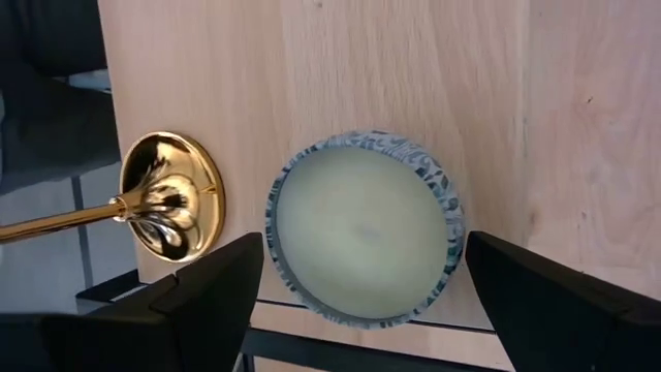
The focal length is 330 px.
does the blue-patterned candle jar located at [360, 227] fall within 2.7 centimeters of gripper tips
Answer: yes
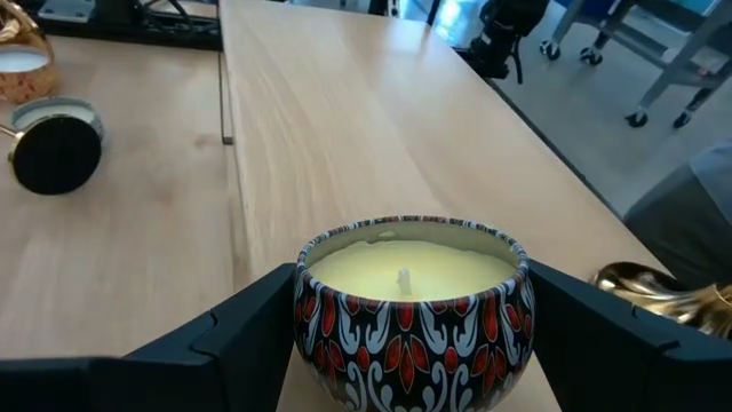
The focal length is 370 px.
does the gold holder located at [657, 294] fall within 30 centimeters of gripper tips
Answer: yes
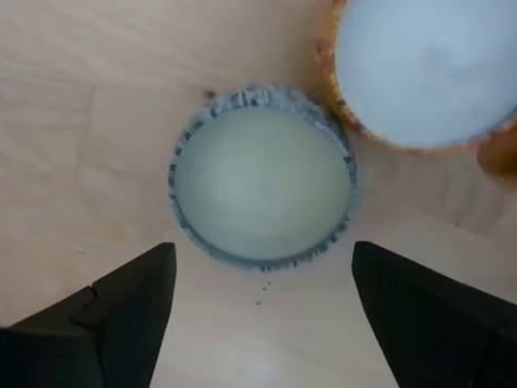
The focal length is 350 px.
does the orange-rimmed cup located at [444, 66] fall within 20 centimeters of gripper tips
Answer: yes
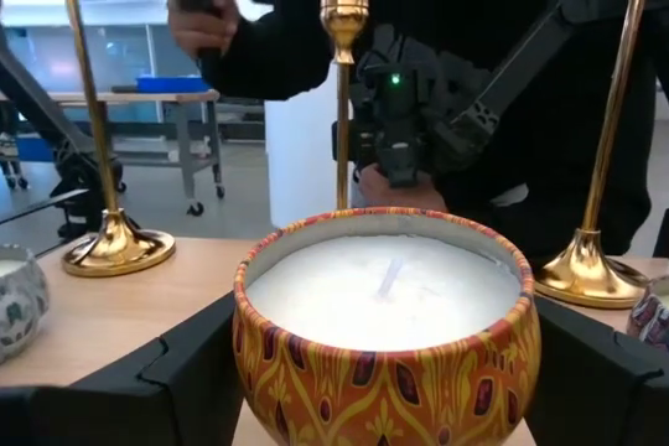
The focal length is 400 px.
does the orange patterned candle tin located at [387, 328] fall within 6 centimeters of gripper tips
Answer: yes
